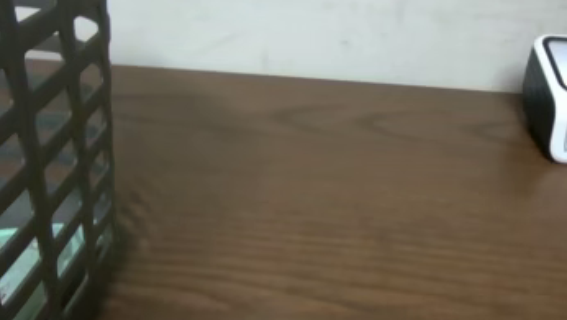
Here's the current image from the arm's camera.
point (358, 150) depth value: 48.1 centimetres.
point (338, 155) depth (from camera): 47.2 centimetres.
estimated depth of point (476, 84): 59.7 centimetres.
